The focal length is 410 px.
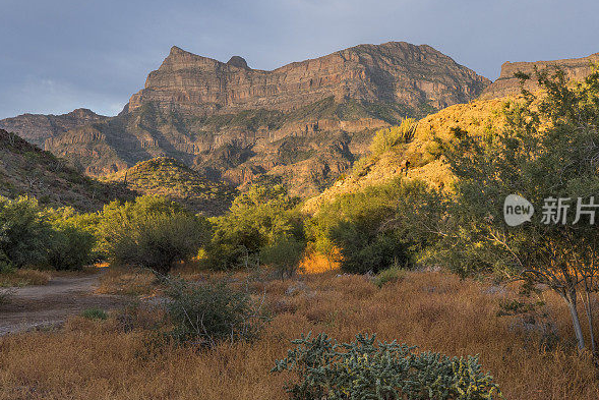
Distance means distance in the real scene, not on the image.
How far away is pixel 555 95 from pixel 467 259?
3569 millimetres

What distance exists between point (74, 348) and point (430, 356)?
6.38m

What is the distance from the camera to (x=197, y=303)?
822 cm

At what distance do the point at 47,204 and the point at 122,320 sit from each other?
42426 millimetres

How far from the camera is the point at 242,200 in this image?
108ft

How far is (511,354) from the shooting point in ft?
22.4

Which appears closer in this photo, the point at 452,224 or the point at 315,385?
the point at 315,385

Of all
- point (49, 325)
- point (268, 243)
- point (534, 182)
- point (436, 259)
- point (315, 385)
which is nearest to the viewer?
point (315, 385)

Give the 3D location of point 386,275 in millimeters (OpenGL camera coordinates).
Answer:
(3793, -3255, -17265)

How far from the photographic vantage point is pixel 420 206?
301 inches

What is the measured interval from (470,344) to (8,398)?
721cm

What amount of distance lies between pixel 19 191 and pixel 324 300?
42744 millimetres

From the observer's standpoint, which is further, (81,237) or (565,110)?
(81,237)

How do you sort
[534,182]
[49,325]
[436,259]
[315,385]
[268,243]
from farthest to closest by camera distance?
1. [268,243]
2. [49,325]
3. [436,259]
4. [534,182]
5. [315,385]

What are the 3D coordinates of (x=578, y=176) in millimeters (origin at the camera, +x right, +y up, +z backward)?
(4310, 358, -6060)

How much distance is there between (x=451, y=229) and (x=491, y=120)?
2543mm

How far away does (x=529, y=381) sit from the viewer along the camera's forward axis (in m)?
5.55

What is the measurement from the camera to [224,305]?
838cm

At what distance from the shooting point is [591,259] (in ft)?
21.6

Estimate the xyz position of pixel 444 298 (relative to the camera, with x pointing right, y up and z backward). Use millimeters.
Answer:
(4410, -2990, -11998)

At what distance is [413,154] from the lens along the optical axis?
3079cm

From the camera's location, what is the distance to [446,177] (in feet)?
84.0
